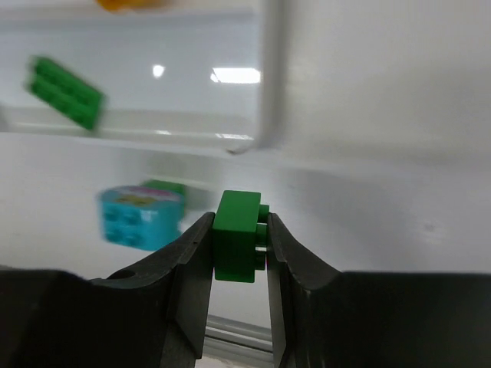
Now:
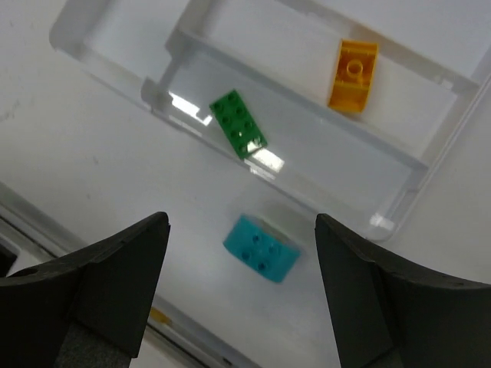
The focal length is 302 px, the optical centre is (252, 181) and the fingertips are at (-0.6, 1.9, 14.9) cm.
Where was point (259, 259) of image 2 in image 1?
[125, 235]
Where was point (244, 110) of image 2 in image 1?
[60, 76]
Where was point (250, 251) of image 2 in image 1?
[112, 230]
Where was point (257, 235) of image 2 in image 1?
[110, 213]
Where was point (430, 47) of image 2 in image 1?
out of view
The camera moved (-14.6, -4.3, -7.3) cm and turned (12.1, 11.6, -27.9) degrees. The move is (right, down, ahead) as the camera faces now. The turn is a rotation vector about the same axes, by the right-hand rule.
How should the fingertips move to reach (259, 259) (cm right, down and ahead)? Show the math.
Same point in image 1: (125, 235)
Lens distortion: small
With the camera's turn undone = (125, 235) rotated by (-12.1, -11.6, 27.9) degrees = (10, 218)
Parallax in x = 10 − 259 = -249 px
Pixels from centre = 10 − 252 = -242 px
Depth = (focal length × move right − pixels from centre × move ahead) / parallax = (302 × (-14.6) − (-242) × (-7.3)) / (-249) = (-4409.2 − 1766.6) / (-249) = -6175.8 / (-249) = 24.8 cm
Right of the camera = (x − centre x) × depth / focal length = (259 − 252) × 24.8 / 302 = 0.6 cm
Down from the camera = (y − centre y) × depth / focal length = (259 − 181) × 24.8 / 302 = 6.4 cm
Offset = (right, down, depth) − fingertips = (0.6, 6.4, 24.8) − (-0.6, 1.9, 14.9) = (1.2, 4.5, 9.9) cm
Between the fingers? no
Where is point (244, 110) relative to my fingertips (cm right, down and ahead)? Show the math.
Same point in image 1: (60, 76)
Lens distortion: small
With the camera's turn undone = (60, 76) rotated by (-12.1, -11.6, 27.9) degrees = (50, 37)
Parallax in x = 50 − 244 = -194 px
Pixels from centre = 50 − 252 = -202 px
Depth = (focal length × move right − pixels from centre × move ahead) / parallax = (302 × (-14.6) − (-202) × (-7.3)) / (-194) = (-4409.2 − 1474.6) / (-194) = -5883.8 / (-194) = 30.3 cm
Right of the camera = (x − centre x) × depth / focal length = (244 − 252) × 30.3 / 302 = -0.8 cm
Down from the camera = (y − centre y) × depth / focal length = (110 − 181) × 30.3 / 302 = -7.1 cm
Offset = (right, down, depth) − fingertips = (-0.8, -7.1, 30.3) − (-0.6, 1.9, 14.9) = (-0.2, -9.0, 15.4) cm
Between the fingers? no
